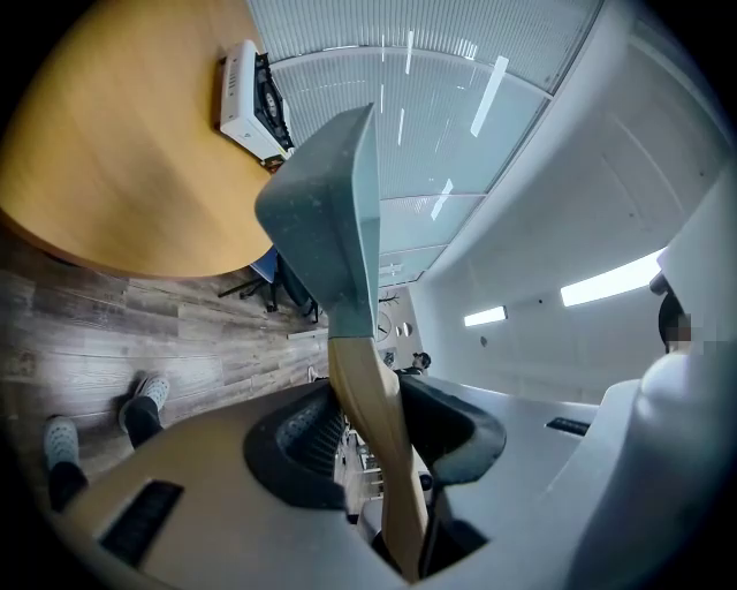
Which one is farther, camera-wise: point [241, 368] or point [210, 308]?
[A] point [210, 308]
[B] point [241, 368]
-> B
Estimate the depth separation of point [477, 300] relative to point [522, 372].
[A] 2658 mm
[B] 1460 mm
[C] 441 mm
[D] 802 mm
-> D
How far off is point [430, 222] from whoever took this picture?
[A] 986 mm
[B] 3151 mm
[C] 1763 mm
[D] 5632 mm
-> C
